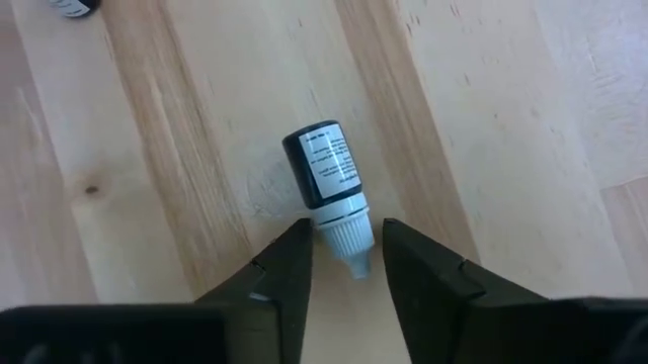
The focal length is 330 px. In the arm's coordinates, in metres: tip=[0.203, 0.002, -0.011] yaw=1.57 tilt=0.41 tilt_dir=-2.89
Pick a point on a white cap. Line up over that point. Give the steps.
White cap: at (342, 222)
Going straight down, the gripper lands at: (354, 236)
Gap right in the image ≈ -0.003 m
Gap up in the image ≈ 0.006 m
Image right, in the arm's axes = (cos(yaw), sin(yaw)) = (cos(1.57), sin(1.57)) = (0.001, 1.000)
Image up, in the arm's axes = (-sin(yaw), cos(yaw)) = (-1.000, 0.001)
Move = gap right × image right + gap up × image up = -0.003 × (0.001, 1.000) + 0.006 × (-1.000, 0.001) = (-0.006, -0.003) m
Goal = tip + move = (0.203, 0.002) + (-0.006, -0.003) = (0.197, -0.001) m
Distance to move = √((-0.006)² + (-0.003)²) = 0.007 m
Lined up before the move (within 0.02 m)? 0.007 < 0.02, so yes
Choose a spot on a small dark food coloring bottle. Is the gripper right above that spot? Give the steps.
Small dark food coloring bottle: at (316, 147)
Going straight down, the gripper lands at: (354, 236)
Gap right in the image ≈ -0.011 m
Gap up in the image ≈ 0.028 m
Image right, in the arm's axes = (cos(yaw), sin(yaw)) = (cos(1.57), sin(1.57)) = (0.001, 1.000)
Image up, in the arm's axes = (-sin(yaw), cos(yaw)) = (-1.000, 0.001)
Move = gap right × image right + gap up × image up = -0.011 × (0.001, 1.000) + 0.028 × (-1.000, 0.001) = (-0.028, -0.011) m
Goal = tip + move = (0.203, 0.002) + (-0.028, -0.011) = (0.175, -0.009) m
Distance to move = √((-0.028)² + (-0.011)²) = 0.030 m
Lined up (within 0.02 m)? 0.030 ≥ 0.02, so no
